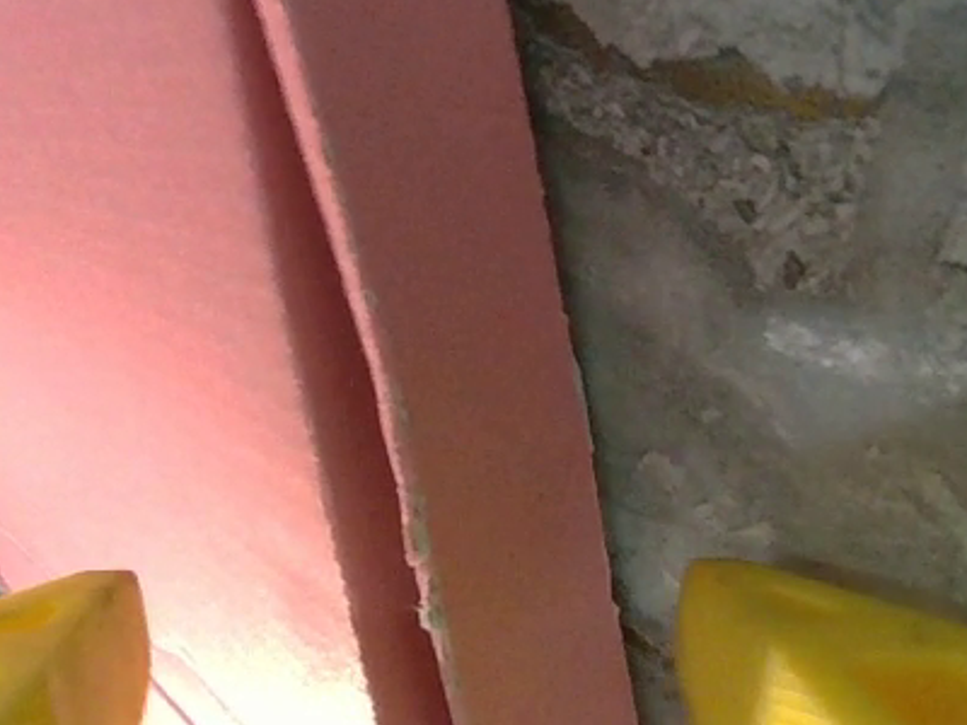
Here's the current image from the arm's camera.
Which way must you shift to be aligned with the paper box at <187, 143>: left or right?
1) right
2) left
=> 2)
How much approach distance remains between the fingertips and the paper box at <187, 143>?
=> 1.7 centimeters
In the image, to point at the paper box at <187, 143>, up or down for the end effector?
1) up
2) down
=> 1)
